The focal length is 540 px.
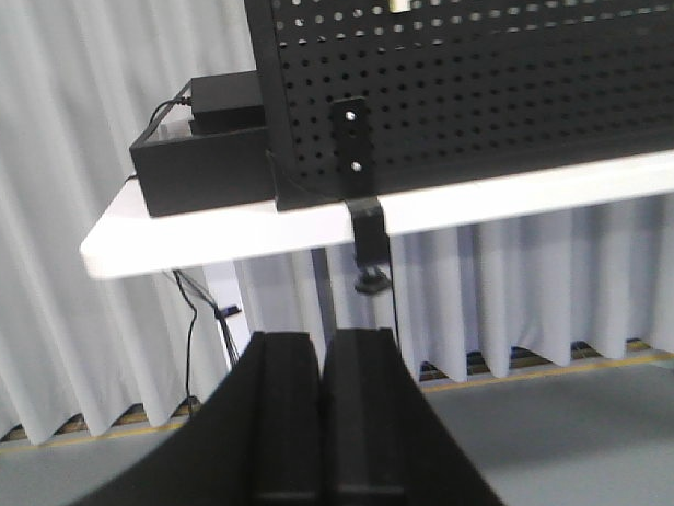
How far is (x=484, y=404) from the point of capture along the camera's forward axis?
142.3cm

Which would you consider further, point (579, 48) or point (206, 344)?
point (206, 344)

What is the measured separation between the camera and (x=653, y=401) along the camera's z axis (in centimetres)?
136.4

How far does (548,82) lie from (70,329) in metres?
1.24

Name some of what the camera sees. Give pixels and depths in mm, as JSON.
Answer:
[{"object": "black box", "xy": [197, 161], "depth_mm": 503}]

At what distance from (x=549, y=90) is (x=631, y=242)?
1035mm

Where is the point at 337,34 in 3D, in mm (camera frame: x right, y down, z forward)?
(1, -179, 435)

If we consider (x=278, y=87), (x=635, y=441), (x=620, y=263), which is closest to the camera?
(x=278, y=87)

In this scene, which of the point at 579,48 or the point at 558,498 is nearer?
the point at 579,48

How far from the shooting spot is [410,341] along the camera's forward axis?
4.554 feet

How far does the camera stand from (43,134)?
3.775 feet

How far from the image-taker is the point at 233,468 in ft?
0.24

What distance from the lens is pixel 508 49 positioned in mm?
456

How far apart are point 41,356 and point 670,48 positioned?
4.816ft

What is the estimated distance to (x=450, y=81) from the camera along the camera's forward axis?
18.16 inches

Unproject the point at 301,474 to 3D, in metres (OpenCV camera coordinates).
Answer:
(-0.005, 0.032, 0.079)

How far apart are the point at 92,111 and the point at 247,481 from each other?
1.24 meters

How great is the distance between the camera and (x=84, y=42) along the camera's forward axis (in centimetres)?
109.3
